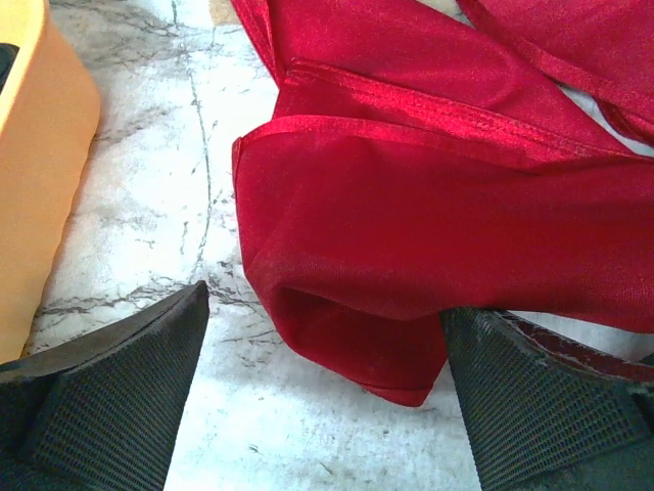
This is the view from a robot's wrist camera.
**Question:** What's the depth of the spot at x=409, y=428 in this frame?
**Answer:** The spot at x=409, y=428 is at a depth of 0.170 metres.

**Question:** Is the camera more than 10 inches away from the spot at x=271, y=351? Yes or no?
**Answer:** no

